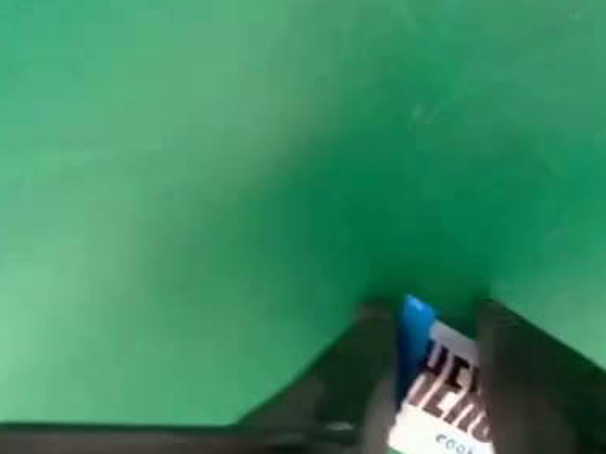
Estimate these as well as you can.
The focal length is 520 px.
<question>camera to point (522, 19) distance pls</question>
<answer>8 centimeters</answer>
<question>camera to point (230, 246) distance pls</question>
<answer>10 centimeters</answer>
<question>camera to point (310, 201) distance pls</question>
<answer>10 centimeters</answer>
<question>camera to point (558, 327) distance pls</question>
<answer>10 centimeters</answer>
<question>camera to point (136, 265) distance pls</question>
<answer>11 centimeters</answer>
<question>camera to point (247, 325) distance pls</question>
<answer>11 centimeters</answer>
